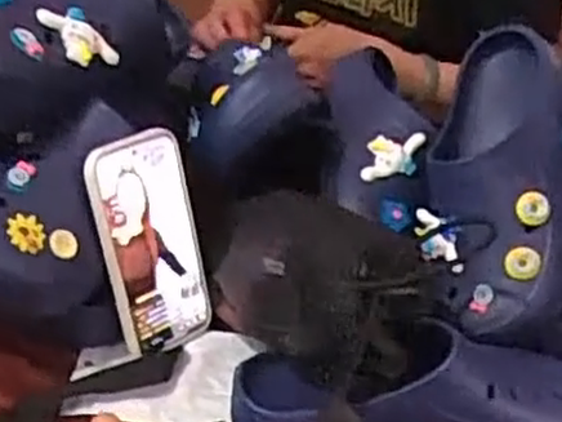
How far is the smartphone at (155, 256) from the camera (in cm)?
68.4
